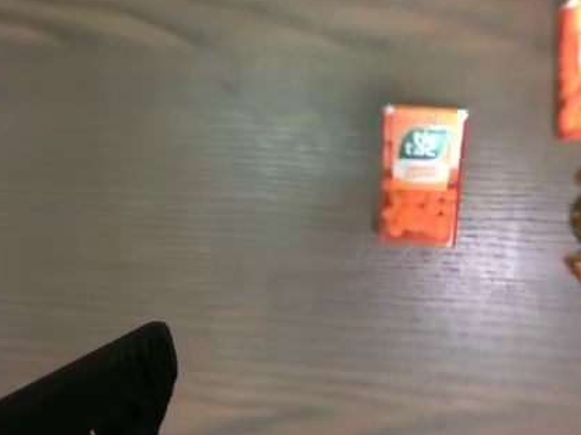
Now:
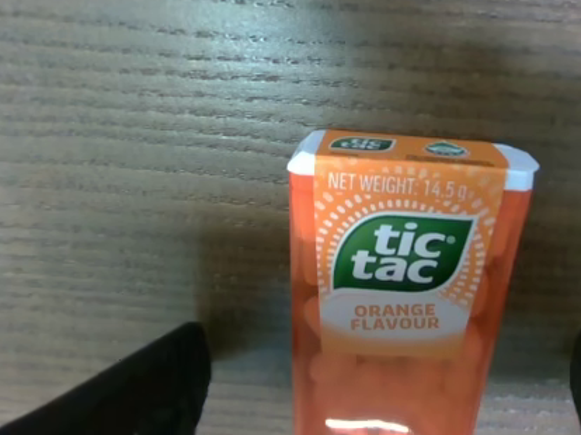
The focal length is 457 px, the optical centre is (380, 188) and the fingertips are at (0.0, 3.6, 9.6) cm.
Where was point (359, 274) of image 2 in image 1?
[408, 152]
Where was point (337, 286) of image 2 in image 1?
[399, 158]
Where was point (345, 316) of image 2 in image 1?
[402, 171]
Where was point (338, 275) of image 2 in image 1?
[400, 153]
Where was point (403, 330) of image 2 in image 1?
[423, 177]
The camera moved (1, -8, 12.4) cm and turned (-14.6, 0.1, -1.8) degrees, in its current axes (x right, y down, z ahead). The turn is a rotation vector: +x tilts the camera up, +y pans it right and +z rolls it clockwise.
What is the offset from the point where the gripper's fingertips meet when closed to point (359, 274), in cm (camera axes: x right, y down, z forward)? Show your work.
Match in image 1: (408, 152)
Lens distortion: small
Corrected for the turn = (408, 152) rotated by (14.6, -0.1, 1.8) degrees = (412, 31)
Disparity in y = 31 - 274 = -243 px
Pixels from centre = 31 - 188 = -157 px
Depth = (focal length · move down - pixels from centre · move ahead) / disparity = (457 · (-8) - (-157) · 12.4) / (-243) = (-3656 - (-1946.8)) / (-243) = -1709.2 / (-243) = 7.0 cm
Right of the camera = (x - centre x) · depth / focal length = (359 - 380) · 7.0 / 457 = -0.3 cm
Down from the camera = (y - centre y) · depth / focal length = (274 - 188) · 7.0 / 457 = 1.3 cm
Offset = (right, down, depth) - fingertips = (-0.3, 1.3, 7.0) - (0.0, 3.6, 9.6) = (-0.3, -2.3, -2.6) cm
Would the fingertips close on that exact spot? no
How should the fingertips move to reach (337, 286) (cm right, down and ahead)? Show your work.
Match in image 1: (399, 158)
Lens distortion: small
Corrected for the turn = (399, 158) rotated by (14.6, -0.1, 1.8) degrees = (402, 37)
Disparity in y = 37 - 286 = -249 px
Pixels from centre = 37 - 188 = -151 px
Depth = (focal length · move down - pixels from centre · move ahead) / disparity = (457 · (-8) - (-151) · 12.4) / (-249) = (-3656 - (-1872.4)) / (-249) = -1783.6 / (-249) = 7.2 cm
Right of the camera = (x - centre x) · depth / focal length = (337 - 380) · 7.2 / 457 = -0.7 cm
Down from the camera = (y - centre y) · depth / focal length = (286 - 188) · 7.2 / 457 = 1.5 cm
Offset = (right, down, depth) - fingertips = (-0.7, 1.5, 7.2) - (0.0, 3.6, 9.6) = (-0.7, -2.1, -2.4) cm
Would the fingertips close on that exact spot? no
